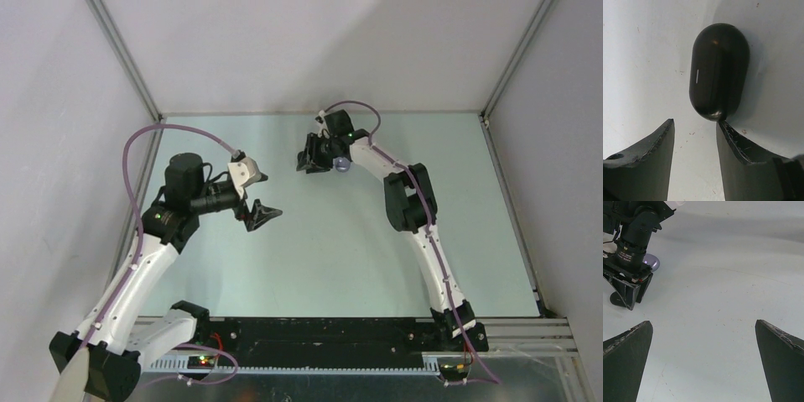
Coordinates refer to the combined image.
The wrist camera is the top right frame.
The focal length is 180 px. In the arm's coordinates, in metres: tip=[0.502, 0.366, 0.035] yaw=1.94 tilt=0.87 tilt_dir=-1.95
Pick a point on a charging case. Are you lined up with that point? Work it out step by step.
Charging case: at (719, 71)
Where the gripper would land if lowered vertically: (706, 116)
Gap right in the picture ≈ 0.028 m
Gap up in the picture ≈ 0.046 m
Picture right, in the arm's axes = (cos(yaw), sin(yaw)) = (cos(1.94), sin(1.94)) = (-0.361, 0.933)
Picture up, in the arm's axes = (-sin(yaw), cos(yaw)) = (-0.933, -0.361)
Move = gap right × picture right + gap up × picture up = 0.028 × (-0.361, 0.933) + 0.046 × (-0.933, -0.361) = (-0.053, 0.010) m
Target = tip + move = (0.502, 0.366) + (-0.053, 0.010) = (0.449, 0.376) m
Length of the move = √((-0.053)² + 0.010²) = 0.054 m
Lined up (within 0.02 m)? 0.054 ≥ 0.02, so no
